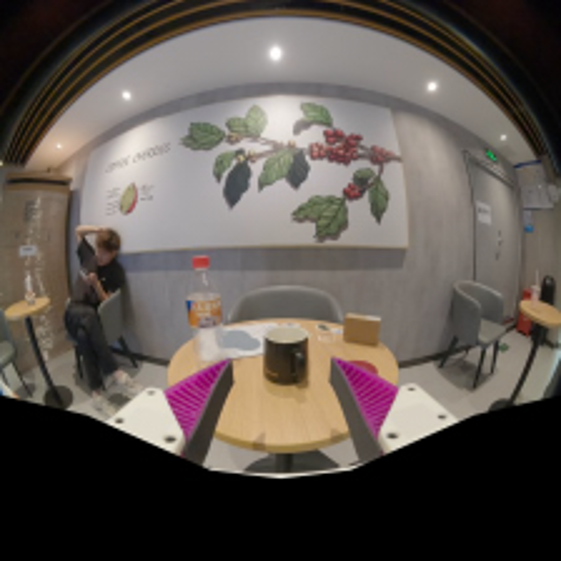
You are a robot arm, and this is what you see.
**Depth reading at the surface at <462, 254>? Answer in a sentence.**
The surface at <462, 254> is at a depth of 1.5 m.

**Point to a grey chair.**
<289, 304>

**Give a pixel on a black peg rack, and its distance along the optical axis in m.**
I'd need a view that shows the black peg rack, and this one doesn't.

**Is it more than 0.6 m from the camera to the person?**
yep

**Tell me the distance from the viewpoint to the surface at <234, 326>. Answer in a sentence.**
In this image, the depth of the surface at <234, 326> is roughly 0.7 m.

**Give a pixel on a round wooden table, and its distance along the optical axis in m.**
<281, 416>, 0.3 m

